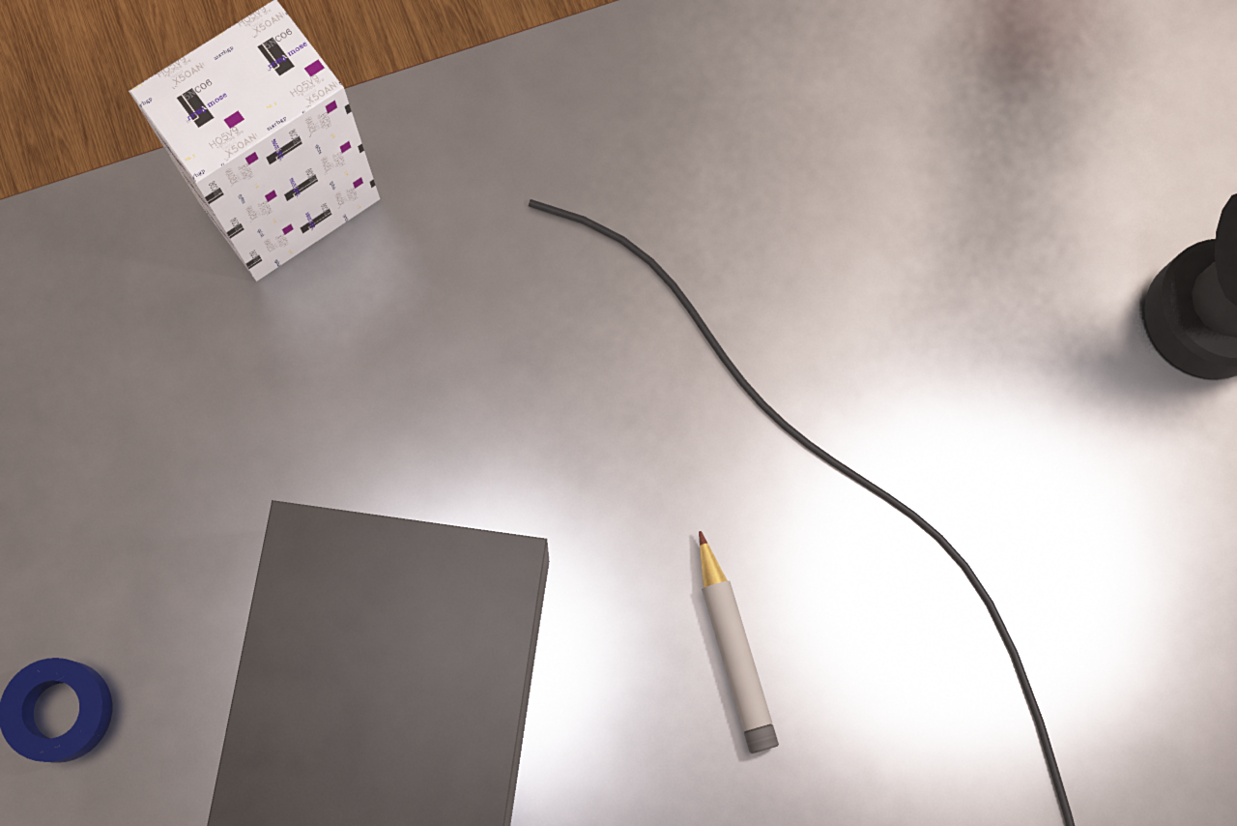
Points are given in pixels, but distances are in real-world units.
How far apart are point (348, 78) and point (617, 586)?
1154 mm

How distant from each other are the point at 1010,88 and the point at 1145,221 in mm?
122

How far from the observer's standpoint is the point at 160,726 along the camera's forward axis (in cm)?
84.5

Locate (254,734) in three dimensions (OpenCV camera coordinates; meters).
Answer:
(-0.189, 0.167, 0.765)

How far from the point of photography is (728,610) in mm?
854

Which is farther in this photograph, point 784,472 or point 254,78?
point 784,472

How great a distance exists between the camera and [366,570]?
788 millimetres

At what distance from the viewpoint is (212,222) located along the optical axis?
0.923 m

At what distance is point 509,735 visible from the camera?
2.521 ft

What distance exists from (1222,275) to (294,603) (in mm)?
544

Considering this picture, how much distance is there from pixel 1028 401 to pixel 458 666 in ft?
1.275

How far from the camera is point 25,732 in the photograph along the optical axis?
2.701ft

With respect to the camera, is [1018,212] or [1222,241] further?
[1018,212]

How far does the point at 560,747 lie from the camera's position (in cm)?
84.8

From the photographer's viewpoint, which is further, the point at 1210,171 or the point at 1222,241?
the point at 1210,171

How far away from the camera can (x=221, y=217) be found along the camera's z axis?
81.5 centimetres

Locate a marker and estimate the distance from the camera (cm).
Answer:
(735, 654), 84.7 cm

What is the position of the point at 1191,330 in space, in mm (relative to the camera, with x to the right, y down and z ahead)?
(345, -50, 886)
